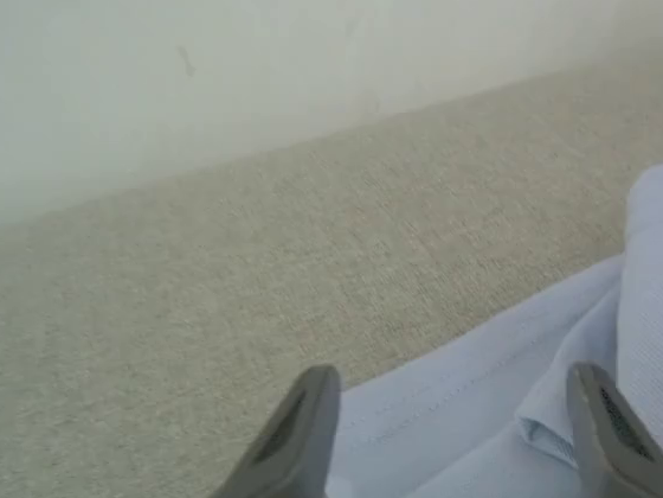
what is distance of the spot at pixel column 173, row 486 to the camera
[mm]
About 183 mm.

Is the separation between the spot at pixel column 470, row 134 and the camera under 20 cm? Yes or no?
no

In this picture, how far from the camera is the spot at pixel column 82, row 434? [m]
Depth: 0.203 m.

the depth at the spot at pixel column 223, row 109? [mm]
I'd say 432 mm.

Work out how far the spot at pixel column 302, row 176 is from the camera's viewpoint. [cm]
Roughly 29.6 cm from the viewpoint.

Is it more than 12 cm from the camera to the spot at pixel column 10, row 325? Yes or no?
yes

